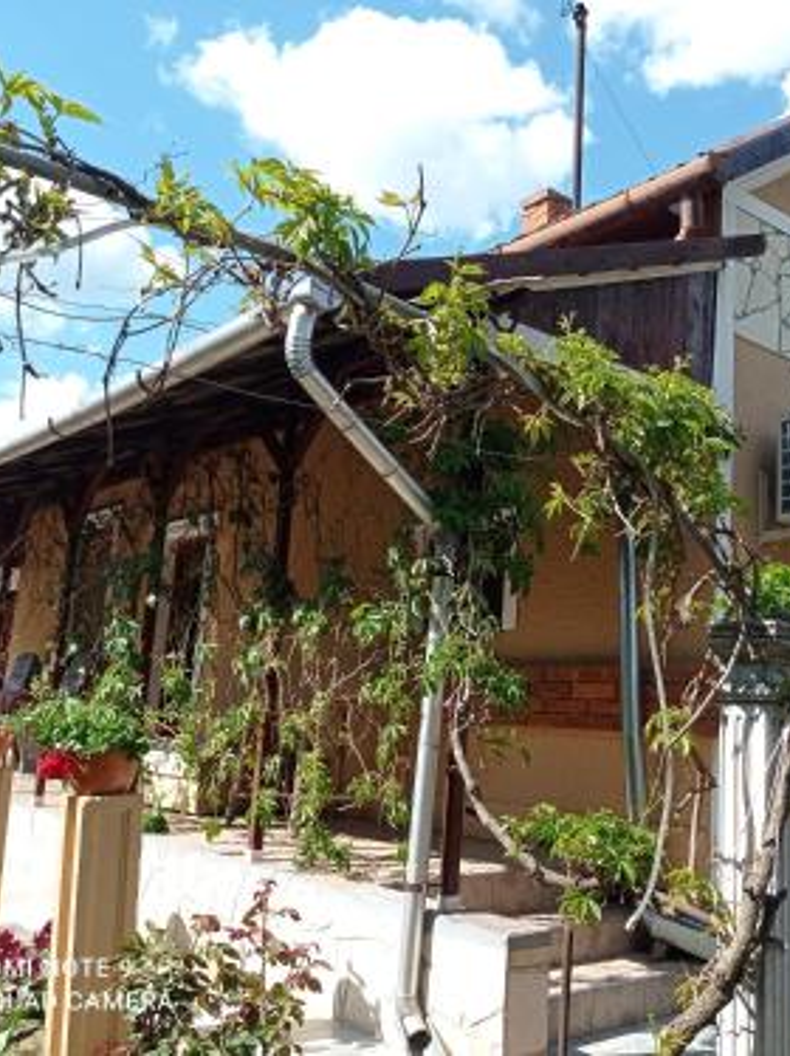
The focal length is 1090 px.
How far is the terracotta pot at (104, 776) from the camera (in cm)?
435.2
